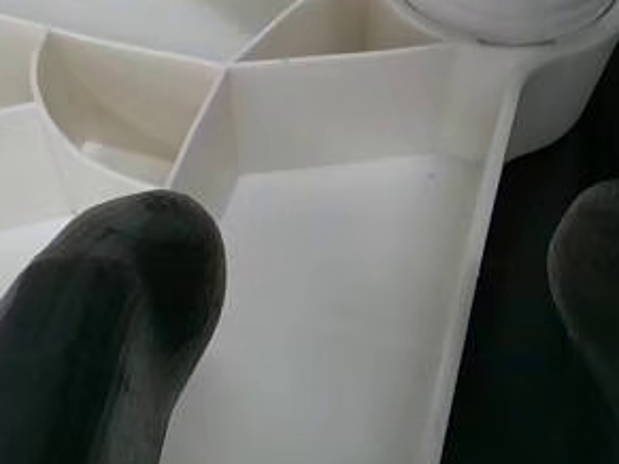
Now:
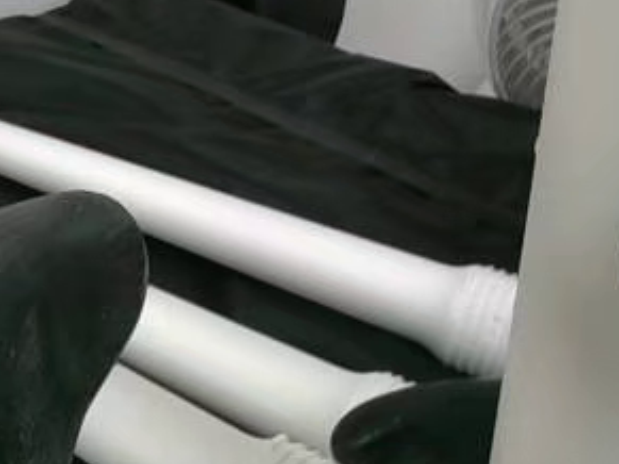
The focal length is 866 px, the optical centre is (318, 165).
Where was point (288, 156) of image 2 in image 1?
out of view
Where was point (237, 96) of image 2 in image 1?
out of view
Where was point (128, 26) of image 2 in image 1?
out of view
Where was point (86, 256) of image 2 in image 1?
on the gripper
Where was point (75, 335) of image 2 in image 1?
on the gripper
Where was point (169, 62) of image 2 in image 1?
out of view
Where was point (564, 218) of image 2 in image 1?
out of view
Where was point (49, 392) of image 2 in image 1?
on the gripper
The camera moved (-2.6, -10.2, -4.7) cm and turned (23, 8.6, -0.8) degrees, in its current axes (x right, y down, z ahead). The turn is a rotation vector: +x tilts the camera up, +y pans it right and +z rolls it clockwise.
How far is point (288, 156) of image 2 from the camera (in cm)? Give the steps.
Same point in image 1: out of view, so can't triangulate
Depth by eye ≈ 59.8 cm
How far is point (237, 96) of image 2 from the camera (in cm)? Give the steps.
Same point in image 1: out of view, so can't triangulate
Depth by eye ≈ 66.0 cm
